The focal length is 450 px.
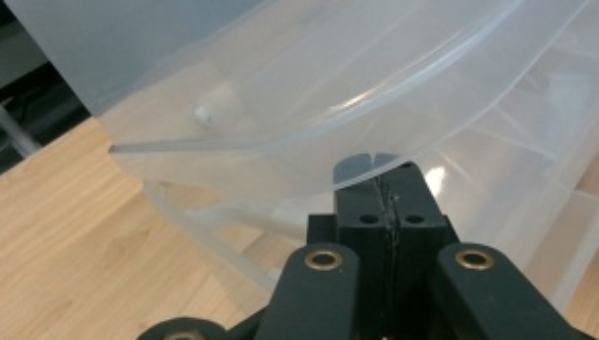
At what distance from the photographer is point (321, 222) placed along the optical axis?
101mm

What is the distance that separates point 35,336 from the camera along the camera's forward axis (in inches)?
11.27

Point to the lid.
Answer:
(315,64)

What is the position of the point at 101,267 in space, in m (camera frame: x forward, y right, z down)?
(0.317, -0.137, 0.068)

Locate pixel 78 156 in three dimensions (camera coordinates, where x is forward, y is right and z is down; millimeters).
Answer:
(419, -197, -11)

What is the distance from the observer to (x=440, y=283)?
0.074 meters

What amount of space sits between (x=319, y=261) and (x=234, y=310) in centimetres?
20.6

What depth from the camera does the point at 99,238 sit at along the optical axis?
1.110ft

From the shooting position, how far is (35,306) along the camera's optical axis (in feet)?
0.999

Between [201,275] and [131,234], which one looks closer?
[201,275]

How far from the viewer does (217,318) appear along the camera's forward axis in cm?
26.7

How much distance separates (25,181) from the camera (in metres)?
0.408

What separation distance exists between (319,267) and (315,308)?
0.012 meters

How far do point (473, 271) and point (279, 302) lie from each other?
0.033 metres

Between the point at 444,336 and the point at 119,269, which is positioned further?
the point at 119,269

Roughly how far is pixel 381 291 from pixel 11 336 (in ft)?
0.970

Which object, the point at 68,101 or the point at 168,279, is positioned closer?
the point at 168,279

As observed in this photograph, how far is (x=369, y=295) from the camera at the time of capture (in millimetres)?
87
